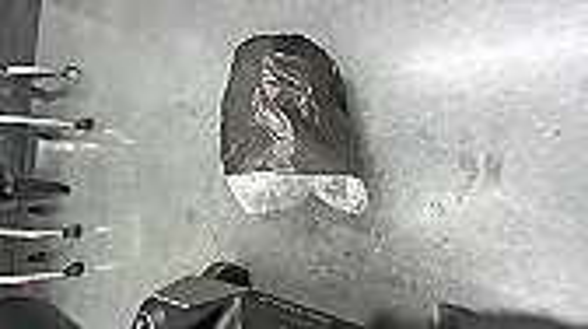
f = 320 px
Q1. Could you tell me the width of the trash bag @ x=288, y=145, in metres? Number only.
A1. 0.247

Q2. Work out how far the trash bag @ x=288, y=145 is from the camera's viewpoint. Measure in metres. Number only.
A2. 0.554

